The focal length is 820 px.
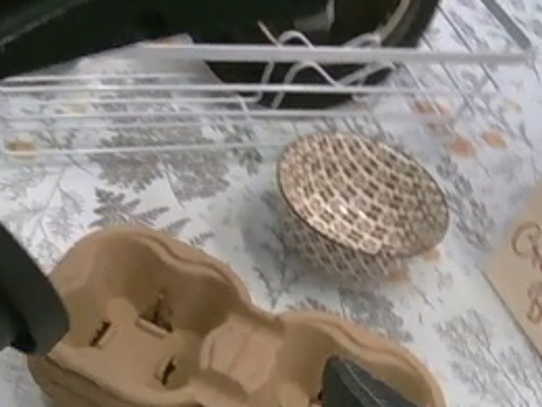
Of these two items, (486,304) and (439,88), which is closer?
(486,304)

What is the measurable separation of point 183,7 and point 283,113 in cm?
49.6

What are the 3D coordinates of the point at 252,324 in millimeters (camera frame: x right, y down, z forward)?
(-10, 65, 432)

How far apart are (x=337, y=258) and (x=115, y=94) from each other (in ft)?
0.820

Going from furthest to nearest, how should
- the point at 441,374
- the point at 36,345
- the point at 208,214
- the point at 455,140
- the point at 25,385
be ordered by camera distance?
1. the point at 455,140
2. the point at 208,214
3. the point at 441,374
4. the point at 25,385
5. the point at 36,345

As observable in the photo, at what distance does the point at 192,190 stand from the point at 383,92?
191 mm

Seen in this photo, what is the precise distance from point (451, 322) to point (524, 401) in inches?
2.73

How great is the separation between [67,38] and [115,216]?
15.33 inches

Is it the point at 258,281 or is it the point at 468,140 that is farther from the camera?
the point at 468,140

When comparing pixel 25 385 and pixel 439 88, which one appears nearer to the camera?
pixel 25 385

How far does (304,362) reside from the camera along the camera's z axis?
0.446m

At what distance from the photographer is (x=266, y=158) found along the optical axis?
65.1cm

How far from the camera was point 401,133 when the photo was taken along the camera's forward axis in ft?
2.357

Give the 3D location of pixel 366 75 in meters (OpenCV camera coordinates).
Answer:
(0.074, -0.100, 0.676)

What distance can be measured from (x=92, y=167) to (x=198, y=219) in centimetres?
8.8

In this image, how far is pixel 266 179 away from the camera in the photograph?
2.073 ft

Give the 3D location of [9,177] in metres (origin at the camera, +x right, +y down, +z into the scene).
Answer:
(-0.186, -0.019, 0.564)

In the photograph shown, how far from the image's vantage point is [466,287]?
23.70 inches

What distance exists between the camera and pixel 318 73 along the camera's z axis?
653 millimetres

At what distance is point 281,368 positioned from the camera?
1.455 ft

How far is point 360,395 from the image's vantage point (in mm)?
124

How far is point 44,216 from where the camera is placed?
21.51 inches

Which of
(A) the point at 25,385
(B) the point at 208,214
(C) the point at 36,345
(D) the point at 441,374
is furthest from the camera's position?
(B) the point at 208,214
